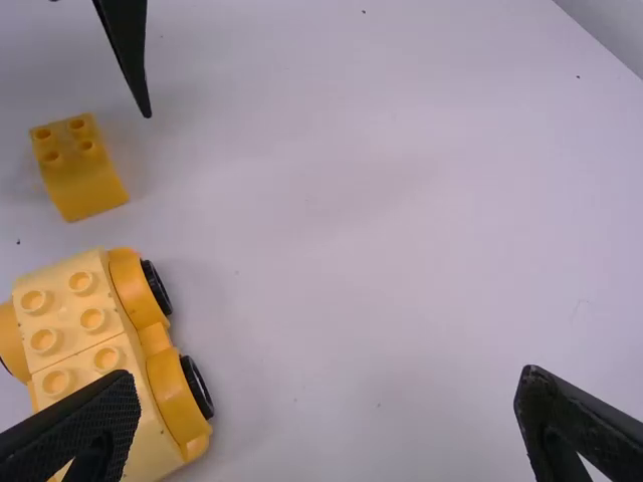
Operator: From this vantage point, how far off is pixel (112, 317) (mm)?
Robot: 141
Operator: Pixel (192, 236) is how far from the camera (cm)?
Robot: 20.4
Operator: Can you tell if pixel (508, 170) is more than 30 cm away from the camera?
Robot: no
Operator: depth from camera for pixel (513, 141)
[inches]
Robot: 10.3
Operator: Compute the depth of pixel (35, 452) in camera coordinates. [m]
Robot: 0.063
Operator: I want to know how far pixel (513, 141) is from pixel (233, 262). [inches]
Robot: 7.8
